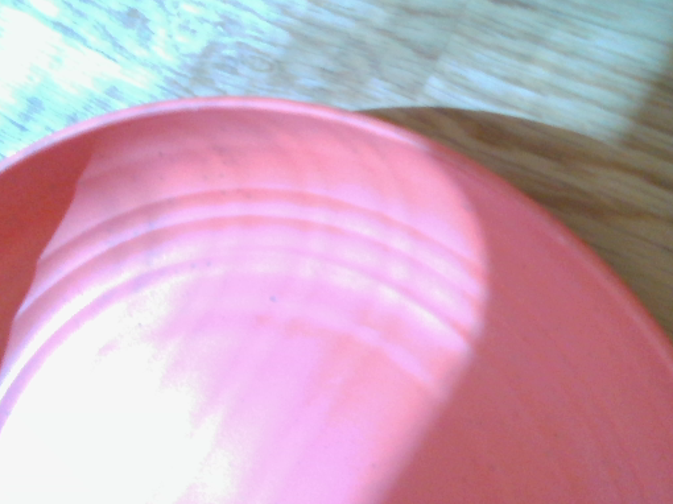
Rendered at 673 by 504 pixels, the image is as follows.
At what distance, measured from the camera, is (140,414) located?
184 mm

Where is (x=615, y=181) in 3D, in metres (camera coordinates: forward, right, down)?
(0.166, 0.057, -0.014)

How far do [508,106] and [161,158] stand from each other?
76mm

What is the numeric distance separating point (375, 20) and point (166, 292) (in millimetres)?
78

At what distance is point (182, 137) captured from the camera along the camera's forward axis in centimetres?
17.0

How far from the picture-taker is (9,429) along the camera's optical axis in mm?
190

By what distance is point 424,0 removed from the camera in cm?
18.0

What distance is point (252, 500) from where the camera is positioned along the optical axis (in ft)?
0.574

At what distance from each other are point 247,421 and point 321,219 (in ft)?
0.157

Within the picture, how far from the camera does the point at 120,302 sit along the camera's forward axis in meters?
0.186

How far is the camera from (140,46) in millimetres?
198

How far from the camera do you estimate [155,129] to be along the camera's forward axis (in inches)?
6.64

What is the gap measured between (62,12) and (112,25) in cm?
1.5

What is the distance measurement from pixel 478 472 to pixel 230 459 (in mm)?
54

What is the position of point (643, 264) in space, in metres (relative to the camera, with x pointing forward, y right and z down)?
(0.163, 0.061, 0.003)

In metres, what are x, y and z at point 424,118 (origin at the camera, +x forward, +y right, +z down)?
(0.177, 0.019, -0.030)

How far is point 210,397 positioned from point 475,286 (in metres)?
0.065

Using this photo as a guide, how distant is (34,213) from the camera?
180 mm
